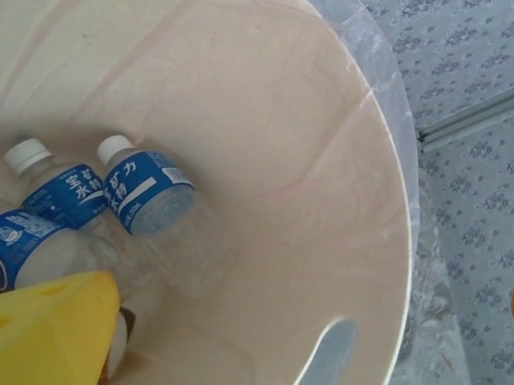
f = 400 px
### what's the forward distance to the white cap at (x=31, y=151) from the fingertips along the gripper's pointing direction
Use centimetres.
22.0

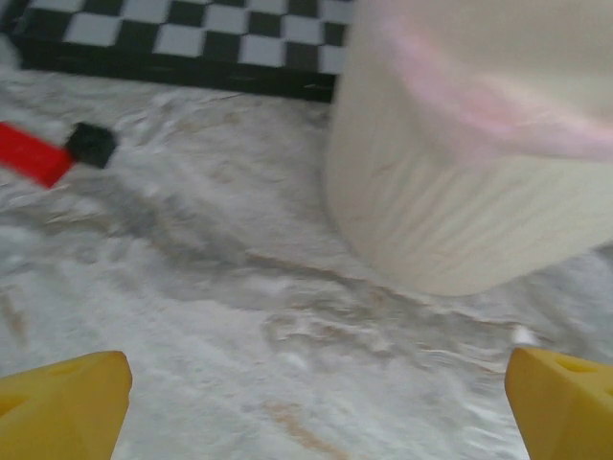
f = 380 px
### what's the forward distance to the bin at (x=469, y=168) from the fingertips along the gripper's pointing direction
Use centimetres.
10.1

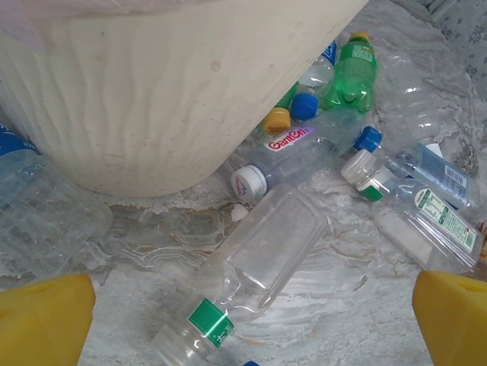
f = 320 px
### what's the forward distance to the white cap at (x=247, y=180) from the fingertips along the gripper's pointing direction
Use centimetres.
18.5

